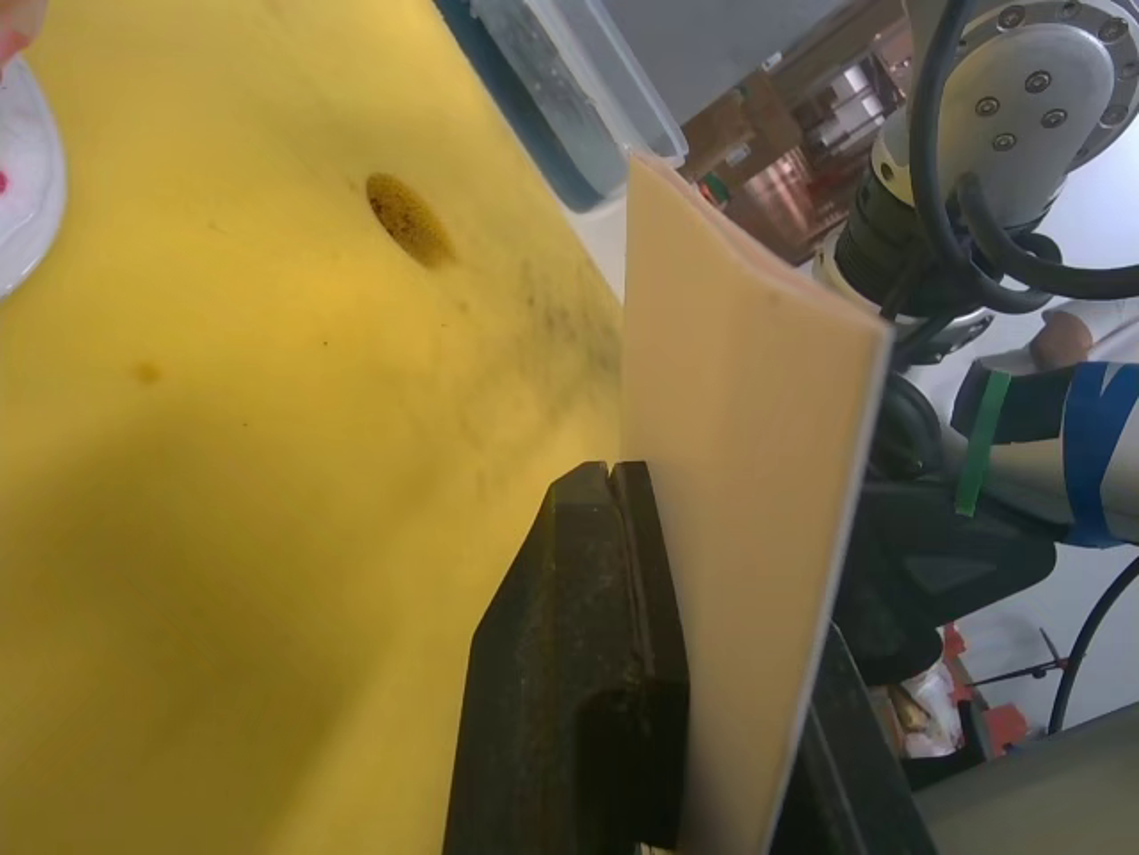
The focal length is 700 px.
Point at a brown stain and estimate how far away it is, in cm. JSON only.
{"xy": [401, 209], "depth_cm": 25.0}
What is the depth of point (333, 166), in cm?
23.0
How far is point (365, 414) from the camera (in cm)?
19.2
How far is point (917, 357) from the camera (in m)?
0.281
